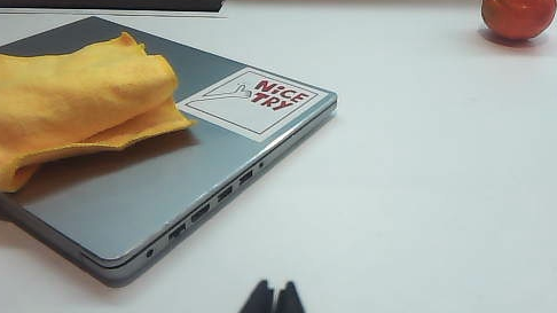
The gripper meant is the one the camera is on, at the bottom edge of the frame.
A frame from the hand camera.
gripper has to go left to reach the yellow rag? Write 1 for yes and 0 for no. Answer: 1
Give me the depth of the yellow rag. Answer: 0.325 m
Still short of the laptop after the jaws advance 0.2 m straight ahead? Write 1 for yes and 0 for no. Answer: 0
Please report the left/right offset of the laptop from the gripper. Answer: Left 0.121 m
